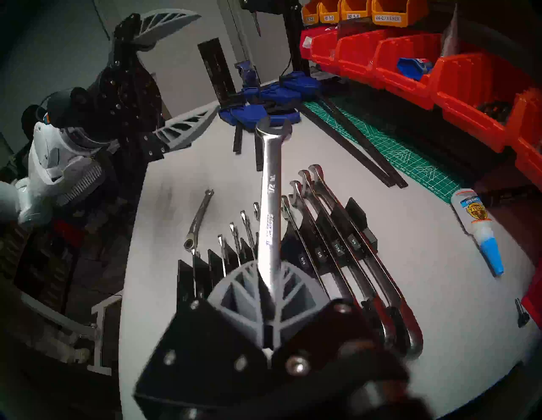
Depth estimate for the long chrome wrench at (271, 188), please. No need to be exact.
5 inches.
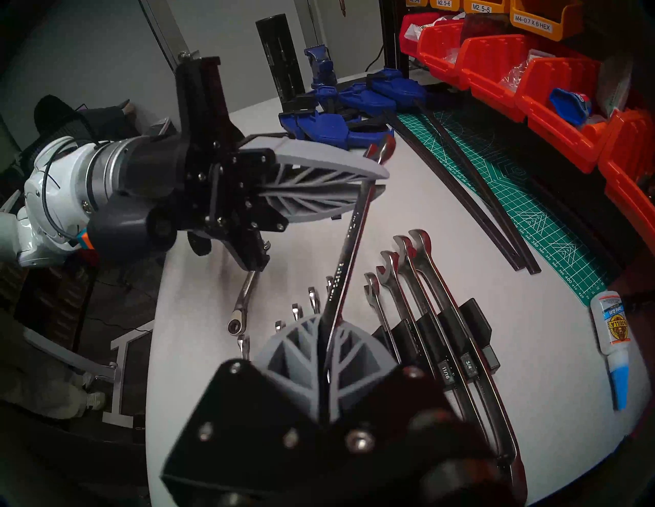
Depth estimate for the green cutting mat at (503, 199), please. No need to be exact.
11 inches.
